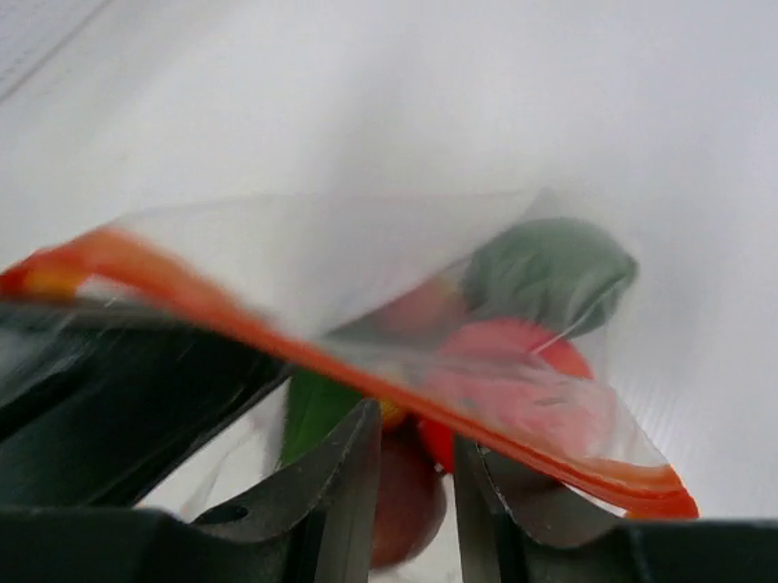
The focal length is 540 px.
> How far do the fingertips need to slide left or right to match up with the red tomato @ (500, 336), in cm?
Right by 4.9 centimeters
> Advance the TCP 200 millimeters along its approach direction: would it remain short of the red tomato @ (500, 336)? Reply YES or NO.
NO
